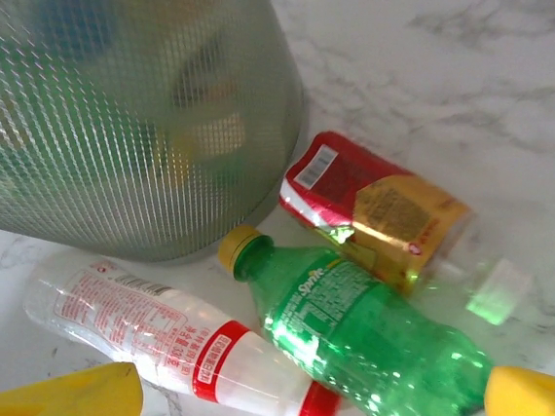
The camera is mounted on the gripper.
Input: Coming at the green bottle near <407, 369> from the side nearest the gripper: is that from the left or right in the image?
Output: left
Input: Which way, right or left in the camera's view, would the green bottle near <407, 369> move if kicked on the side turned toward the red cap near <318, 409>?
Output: right
